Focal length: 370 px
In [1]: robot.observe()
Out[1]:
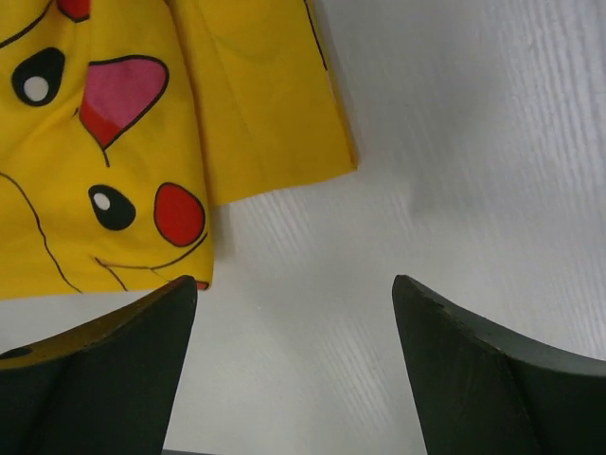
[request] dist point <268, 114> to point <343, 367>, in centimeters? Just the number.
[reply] 16.5
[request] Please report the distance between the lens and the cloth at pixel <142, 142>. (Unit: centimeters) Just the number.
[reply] 17.9
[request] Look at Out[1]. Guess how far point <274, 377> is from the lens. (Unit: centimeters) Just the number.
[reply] 27.1
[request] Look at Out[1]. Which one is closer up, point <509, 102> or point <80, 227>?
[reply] point <509, 102>
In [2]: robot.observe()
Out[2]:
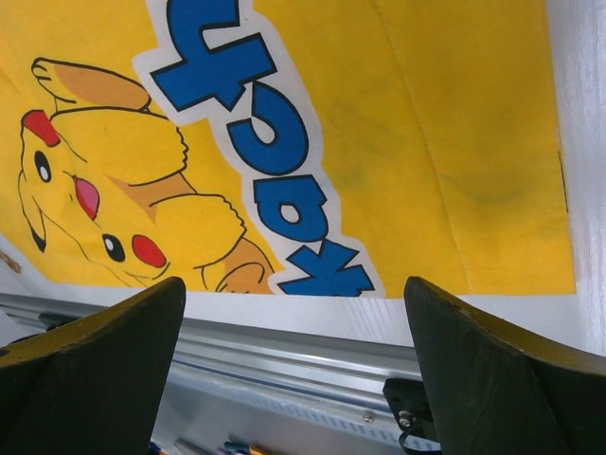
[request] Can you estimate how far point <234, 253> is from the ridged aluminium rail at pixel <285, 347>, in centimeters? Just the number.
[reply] 12.0
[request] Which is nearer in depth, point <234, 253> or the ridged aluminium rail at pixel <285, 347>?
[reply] point <234, 253>
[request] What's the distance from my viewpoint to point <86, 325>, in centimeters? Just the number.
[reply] 9.2
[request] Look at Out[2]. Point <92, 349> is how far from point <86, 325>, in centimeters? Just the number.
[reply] 1.2
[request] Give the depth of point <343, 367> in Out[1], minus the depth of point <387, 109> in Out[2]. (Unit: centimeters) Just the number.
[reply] 9.2
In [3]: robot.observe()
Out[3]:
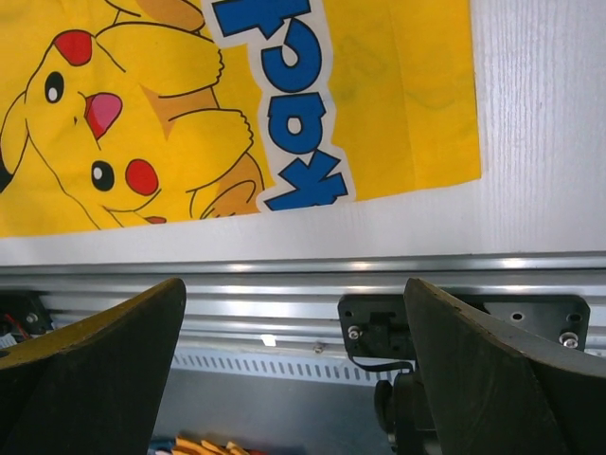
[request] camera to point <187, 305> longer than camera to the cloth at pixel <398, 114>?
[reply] yes
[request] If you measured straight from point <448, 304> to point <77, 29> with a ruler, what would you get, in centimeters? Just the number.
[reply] 34.1
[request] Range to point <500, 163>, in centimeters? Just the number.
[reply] 25.8
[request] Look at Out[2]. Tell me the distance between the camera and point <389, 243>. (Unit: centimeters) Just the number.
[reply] 19.4
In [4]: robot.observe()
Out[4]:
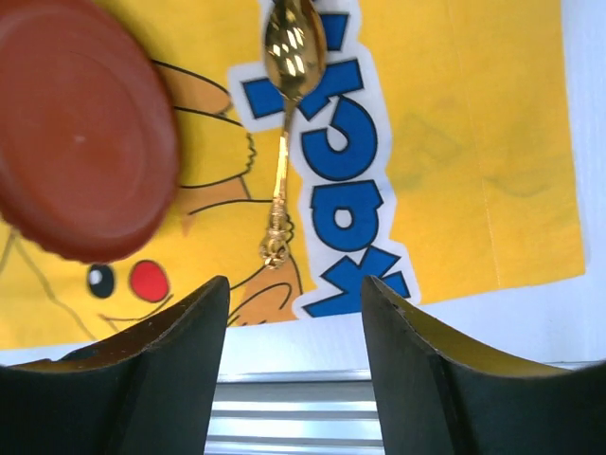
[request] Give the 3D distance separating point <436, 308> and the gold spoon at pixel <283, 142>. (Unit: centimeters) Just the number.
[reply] 14.4
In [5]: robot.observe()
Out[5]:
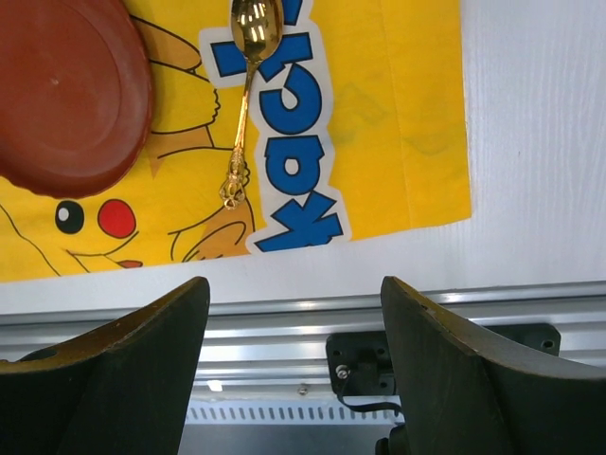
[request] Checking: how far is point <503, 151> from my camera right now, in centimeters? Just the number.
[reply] 26.1
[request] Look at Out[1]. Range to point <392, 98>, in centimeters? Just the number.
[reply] 14.9
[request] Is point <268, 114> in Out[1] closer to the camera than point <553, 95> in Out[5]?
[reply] yes
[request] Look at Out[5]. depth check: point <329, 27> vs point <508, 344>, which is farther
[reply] point <329, 27>
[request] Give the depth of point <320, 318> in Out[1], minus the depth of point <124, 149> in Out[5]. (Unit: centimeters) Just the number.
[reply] -5.8
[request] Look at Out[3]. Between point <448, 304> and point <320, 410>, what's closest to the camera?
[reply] point <448, 304>
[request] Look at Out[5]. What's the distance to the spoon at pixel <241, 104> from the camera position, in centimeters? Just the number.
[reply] 26.5
